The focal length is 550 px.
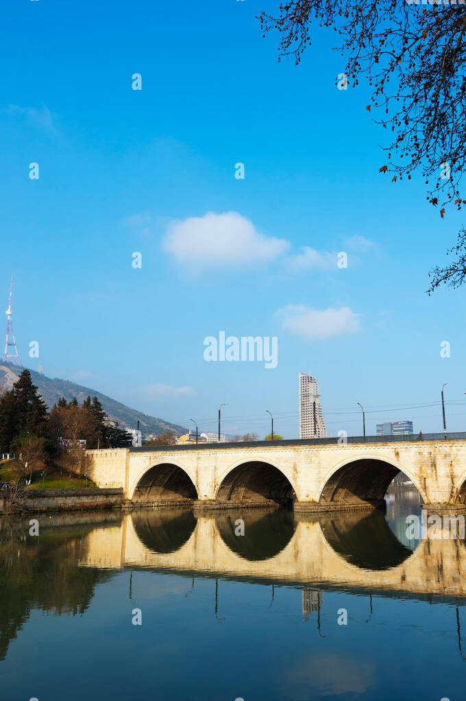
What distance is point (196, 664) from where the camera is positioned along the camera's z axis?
37.6 ft

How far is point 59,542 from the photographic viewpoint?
1269 inches

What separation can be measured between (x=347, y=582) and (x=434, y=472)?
890 inches

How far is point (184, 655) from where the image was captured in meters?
12.1

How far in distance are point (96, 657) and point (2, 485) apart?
43154 millimetres

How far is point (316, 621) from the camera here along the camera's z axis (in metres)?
14.8

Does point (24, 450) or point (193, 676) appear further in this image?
point (24, 450)

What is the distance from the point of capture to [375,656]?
38.0ft

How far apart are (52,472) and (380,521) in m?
38.8

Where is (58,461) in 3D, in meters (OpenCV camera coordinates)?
(-20.84, 13.43, 65.48)

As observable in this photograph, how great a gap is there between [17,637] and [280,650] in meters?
6.67

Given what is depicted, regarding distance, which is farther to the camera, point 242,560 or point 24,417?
point 24,417

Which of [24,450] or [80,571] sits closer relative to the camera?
[80,571]

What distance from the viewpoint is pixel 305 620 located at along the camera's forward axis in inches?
586

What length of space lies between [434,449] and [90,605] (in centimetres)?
3006

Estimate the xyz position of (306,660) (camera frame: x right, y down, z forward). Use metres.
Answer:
(1.59, 6.70, 11.51)

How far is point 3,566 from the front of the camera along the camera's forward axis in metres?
24.0

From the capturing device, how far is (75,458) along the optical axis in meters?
65.0

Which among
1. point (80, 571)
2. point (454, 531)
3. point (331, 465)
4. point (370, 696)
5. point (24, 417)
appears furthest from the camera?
point (24, 417)

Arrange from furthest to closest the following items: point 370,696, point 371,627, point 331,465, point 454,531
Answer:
1. point 331,465
2. point 454,531
3. point 371,627
4. point 370,696

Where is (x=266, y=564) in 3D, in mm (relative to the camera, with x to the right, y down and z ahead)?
(1556, 9834, 24663)

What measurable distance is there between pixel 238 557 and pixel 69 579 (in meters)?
8.76

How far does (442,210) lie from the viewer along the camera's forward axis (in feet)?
22.1
